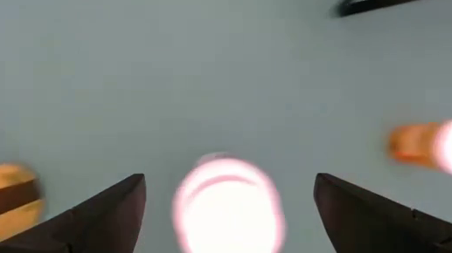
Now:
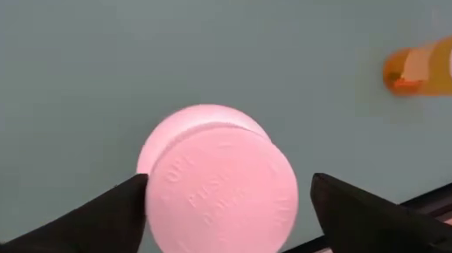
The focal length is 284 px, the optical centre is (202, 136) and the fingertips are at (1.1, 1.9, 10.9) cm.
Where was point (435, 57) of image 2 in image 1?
[422, 138]
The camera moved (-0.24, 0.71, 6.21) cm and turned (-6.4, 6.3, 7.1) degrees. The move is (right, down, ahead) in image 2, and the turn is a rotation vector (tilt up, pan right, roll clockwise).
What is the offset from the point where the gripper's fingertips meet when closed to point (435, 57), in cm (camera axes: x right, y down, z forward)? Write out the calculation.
Match in image 1: (422, 138)
Lens distortion: small
With the camera's turn undone = (422, 138) rotated by (6.4, -6.3, -7.1) degrees = (375, 84)
Disparity in x = 375 - 435 = -60 px
Pixels from centre = 375 - 202 = 173 px
Depth = (focal length * move right - pixels from centre * move ahead) / disparity = (284 * (-0.24) - 173 * 6.21) / (-60) = (-68.16 - 1074.33) / (-60) = -1142.49 / (-60) = 19.0 cm
Right of the camera: about 15.9 cm
Down from the camera: about -5.4 cm
Offset = (right, down, depth) - fingertips = (15.9, -5.4, 19.0) - (1.1, 1.9, 10.9) = (14.8, -7.3, 8.1) cm
Would closing now pinch that exact spot? no
